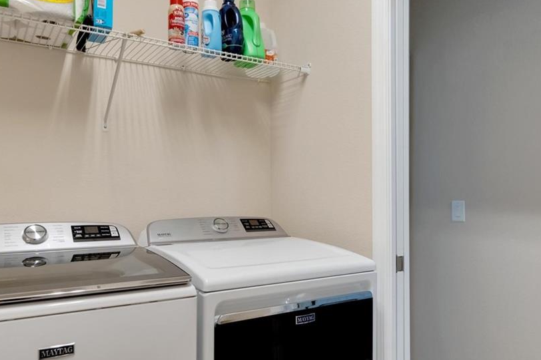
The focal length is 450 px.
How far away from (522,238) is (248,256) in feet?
5.42

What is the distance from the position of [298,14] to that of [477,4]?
3.89ft

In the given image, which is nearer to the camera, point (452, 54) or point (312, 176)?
point (312, 176)

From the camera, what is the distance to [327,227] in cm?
194

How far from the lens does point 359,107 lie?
1.78 m

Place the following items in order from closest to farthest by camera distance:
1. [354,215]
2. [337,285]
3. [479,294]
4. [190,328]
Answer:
[190,328] < [337,285] < [354,215] < [479,294]

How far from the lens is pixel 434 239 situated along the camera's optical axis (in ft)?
9.25

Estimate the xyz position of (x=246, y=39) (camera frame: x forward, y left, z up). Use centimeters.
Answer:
(187, 10, 58)

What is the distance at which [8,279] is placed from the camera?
1.08m

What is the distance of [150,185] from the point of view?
1.92 metres

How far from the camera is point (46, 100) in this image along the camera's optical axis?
5.54ft

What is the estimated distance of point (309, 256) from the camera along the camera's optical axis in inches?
60.5

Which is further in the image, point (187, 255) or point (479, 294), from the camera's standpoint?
point (479, 294)

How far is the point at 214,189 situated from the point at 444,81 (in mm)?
1626

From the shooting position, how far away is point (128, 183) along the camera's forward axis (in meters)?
1.87

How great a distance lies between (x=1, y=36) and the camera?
62.3 inches

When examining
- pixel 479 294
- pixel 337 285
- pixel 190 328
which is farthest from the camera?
pixel 479 294

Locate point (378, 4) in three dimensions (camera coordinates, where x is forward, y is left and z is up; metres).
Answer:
(1.70, -0.40, 0.65)

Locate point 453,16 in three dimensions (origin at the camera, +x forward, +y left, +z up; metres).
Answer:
(2.76, -1.10, 0.99)

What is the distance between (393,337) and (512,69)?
1636 millimetres

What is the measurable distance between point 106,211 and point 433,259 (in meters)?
1.98

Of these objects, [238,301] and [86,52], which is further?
[86,52]

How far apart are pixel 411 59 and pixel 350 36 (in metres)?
1.32
